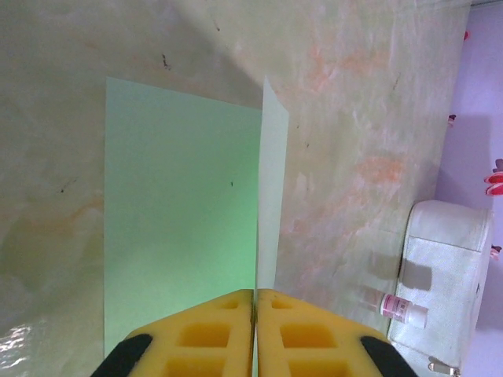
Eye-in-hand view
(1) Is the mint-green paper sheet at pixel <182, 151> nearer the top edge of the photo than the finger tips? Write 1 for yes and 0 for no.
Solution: 1
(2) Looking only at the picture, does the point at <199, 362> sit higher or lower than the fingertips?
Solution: lower
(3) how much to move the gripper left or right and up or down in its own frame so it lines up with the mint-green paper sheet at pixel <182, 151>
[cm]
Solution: left by 2.8 cm, then up by 2.7 cm
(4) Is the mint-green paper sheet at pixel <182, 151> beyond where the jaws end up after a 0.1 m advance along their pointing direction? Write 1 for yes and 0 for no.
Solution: 0
